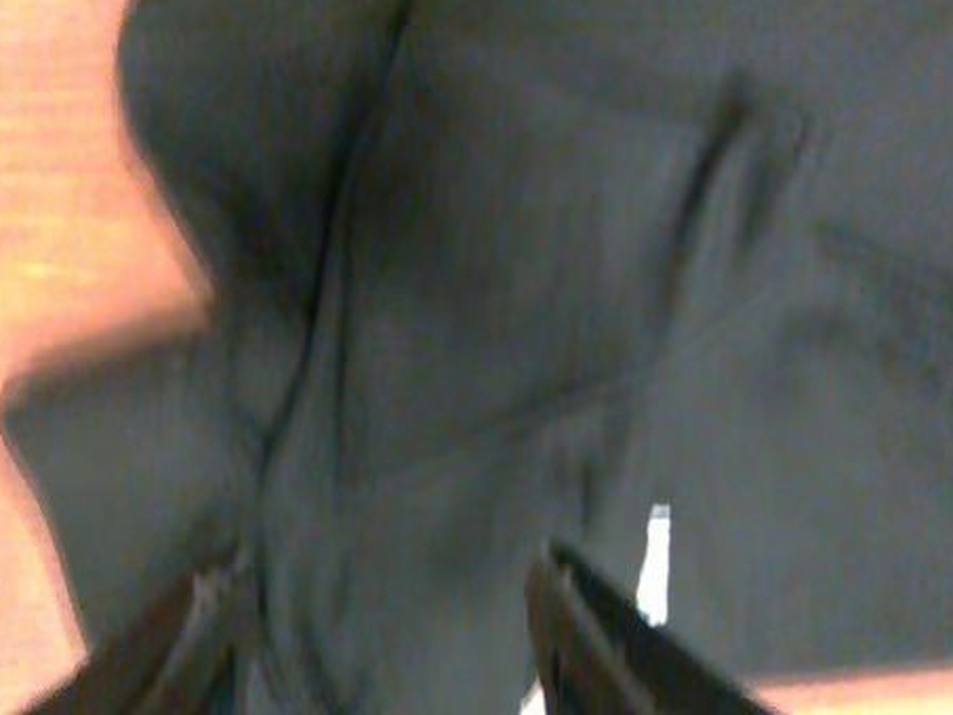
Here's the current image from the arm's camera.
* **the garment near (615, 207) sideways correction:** Right 0.077 metres
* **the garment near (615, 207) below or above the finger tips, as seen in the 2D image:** Above
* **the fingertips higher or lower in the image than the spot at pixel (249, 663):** Higher
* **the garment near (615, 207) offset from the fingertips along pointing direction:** 0.161 metres
